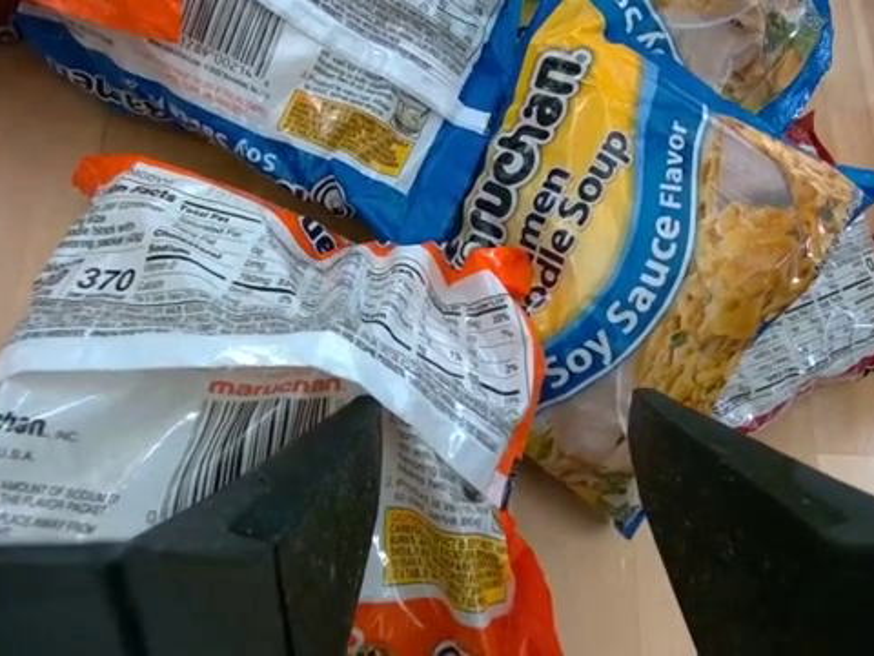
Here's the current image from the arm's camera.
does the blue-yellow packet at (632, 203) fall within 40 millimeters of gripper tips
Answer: no
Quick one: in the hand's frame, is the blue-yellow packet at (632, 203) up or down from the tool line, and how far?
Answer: 31 millimeters up
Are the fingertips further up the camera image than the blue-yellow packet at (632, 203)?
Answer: no
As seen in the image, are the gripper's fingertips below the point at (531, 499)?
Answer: no
